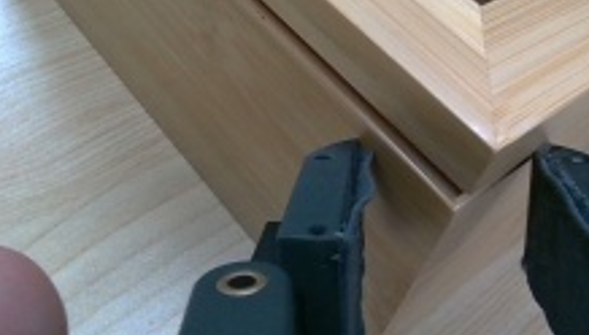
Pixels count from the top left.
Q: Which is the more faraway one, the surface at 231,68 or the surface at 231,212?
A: the surface at 231,212
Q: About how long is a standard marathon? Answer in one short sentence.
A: A standard marathon is about 42.2 kilometres long.
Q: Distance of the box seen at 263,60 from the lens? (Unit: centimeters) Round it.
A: 11 cm
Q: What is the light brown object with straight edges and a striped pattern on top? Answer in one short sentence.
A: It looks like a wooden box with a lid.
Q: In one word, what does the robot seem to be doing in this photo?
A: Grasping
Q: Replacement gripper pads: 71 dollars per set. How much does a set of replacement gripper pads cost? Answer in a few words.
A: 71 dollars
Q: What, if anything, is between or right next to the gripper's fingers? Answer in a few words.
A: a corner of a wooden box
